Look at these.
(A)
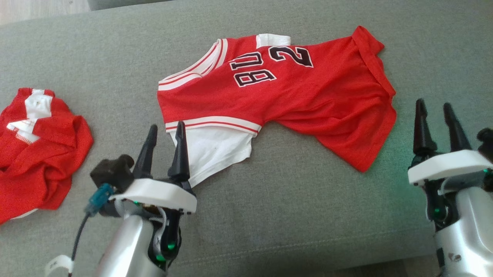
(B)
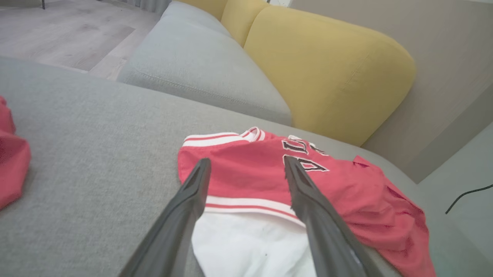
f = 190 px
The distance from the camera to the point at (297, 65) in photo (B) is 30.8 inches.
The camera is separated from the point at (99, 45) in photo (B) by 48.9 inches.
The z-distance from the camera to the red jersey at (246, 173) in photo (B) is 8.3 inches.
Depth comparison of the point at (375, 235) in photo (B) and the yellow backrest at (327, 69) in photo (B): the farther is the yellow backrest at (327, 69) in photo (B).
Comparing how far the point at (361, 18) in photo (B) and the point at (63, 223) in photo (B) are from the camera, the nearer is the point at (63, 223) in photo (B).
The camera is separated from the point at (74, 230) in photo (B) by 5.3 inches.
